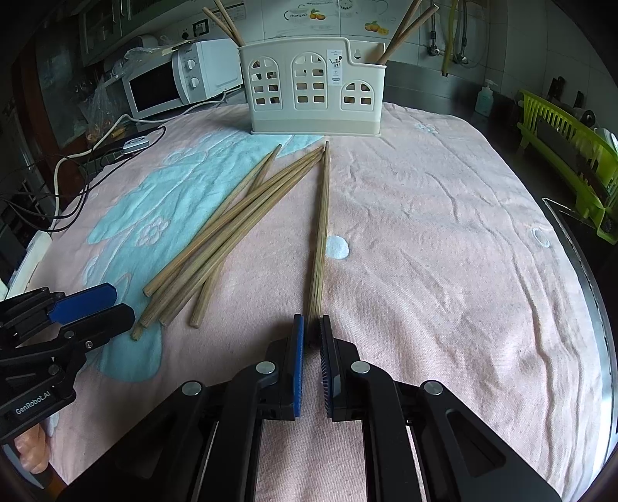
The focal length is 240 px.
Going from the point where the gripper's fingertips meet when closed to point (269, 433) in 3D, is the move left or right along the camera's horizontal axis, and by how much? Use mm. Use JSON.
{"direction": "left", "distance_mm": 20}

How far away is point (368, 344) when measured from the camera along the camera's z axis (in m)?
0.121

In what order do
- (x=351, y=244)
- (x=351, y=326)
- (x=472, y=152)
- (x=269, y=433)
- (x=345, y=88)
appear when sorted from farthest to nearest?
(x=472, y=152) > (x=345, y=88) > (x=351, y=244) > (x=351, y=326) > (x=269, y=433)

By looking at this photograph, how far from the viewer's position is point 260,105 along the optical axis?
280 mm

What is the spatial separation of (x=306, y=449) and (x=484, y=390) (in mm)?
102

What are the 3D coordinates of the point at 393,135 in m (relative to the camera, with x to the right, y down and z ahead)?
(0.125, -0.187, 0.296)

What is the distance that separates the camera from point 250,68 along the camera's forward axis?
23.5 centimetres

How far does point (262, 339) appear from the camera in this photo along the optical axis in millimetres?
126

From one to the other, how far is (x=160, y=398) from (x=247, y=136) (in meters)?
0.346

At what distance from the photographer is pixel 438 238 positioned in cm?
16.5

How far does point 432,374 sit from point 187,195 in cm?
26.2

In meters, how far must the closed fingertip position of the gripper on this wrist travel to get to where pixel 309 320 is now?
0.004

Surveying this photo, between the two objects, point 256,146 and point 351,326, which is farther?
point 256,146

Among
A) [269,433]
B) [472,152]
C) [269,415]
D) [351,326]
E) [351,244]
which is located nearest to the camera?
[269,415]

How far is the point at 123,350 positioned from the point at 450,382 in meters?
0.206

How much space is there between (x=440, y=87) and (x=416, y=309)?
1097mm

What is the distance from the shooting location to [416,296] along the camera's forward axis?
0.136m

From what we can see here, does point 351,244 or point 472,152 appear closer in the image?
point 351,244

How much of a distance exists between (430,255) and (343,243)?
0.214ft

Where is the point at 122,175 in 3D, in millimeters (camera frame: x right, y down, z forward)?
(-313, -147, 291)

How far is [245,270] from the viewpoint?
15.7cm

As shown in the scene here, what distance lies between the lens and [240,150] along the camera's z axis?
27.8cm

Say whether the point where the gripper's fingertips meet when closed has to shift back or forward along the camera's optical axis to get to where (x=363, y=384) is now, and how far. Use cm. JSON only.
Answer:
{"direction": "back", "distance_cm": 5.7}

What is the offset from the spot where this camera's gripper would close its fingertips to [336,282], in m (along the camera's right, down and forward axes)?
(0.016, -0.025, 0.016)

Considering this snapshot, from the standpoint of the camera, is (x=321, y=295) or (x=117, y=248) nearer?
(x=321, y=295)

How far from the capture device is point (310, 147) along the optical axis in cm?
26.9

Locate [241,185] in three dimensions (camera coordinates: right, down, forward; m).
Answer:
(-0.065, -0.077, 0.221)
